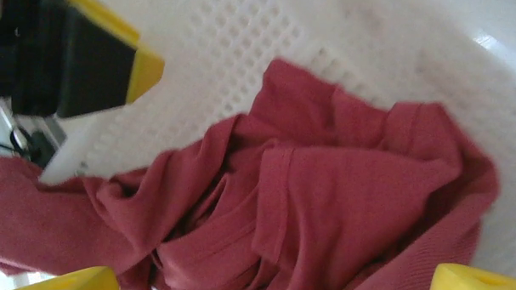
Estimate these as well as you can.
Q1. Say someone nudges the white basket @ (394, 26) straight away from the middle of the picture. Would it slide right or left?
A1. right

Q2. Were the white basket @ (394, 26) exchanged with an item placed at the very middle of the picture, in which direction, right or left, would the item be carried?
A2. right

